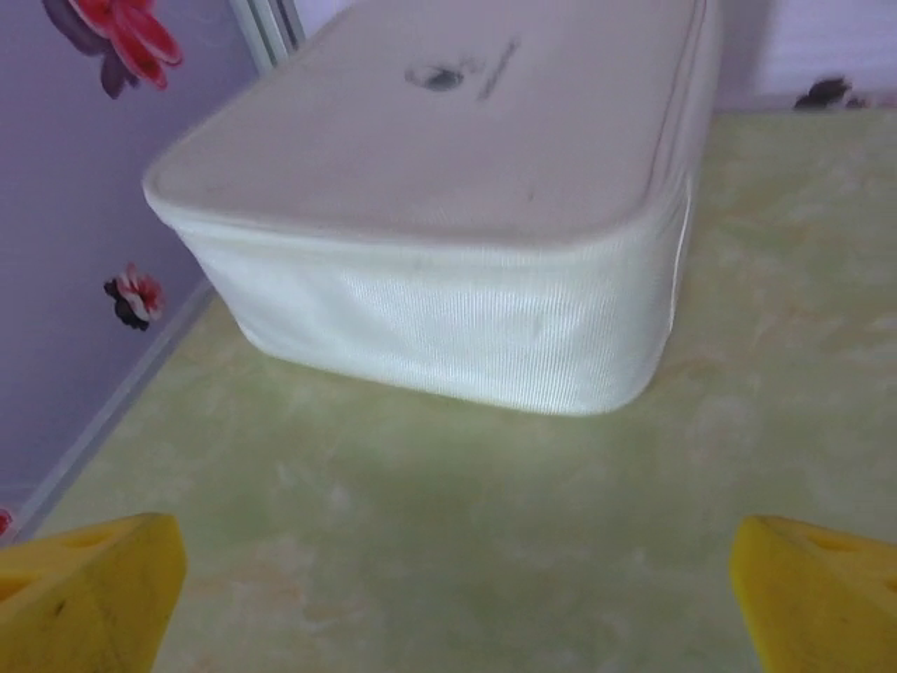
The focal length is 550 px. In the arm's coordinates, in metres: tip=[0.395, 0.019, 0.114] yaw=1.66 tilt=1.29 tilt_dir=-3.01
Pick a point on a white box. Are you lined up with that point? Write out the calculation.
White box: pixel (449, 182)
Spot straight below the gripper: (507, 670)
Offset right in the image: about -0.005 m
Offset up in the image: about 0.133 m
Image right, in the arm's axes = (cos(yaw), sin(yaw)) = (cos(1.66), sin(1.66)) = (-0.089, 0.996)
Image up, in the arm's axes = (-sin(yaw), cos(yaw)) = (-0.996, -0.089)
Move = offset right * image right + offset up * image up = -0.005 * (-0.089, 0.996) + 0.133 * (-0.996, -0.089) = (-0.132, -0.017) m
Goal = tip + move = (0.395, 0.019) + (-0.132, -0.017) = (0.263, 0.002) m
Distance to move = sqrt((-0.132)^2 + (-0.017)^2) = 0.133 m
Lined up (within 0.02 m)? 0.133 >= 0.02, so no
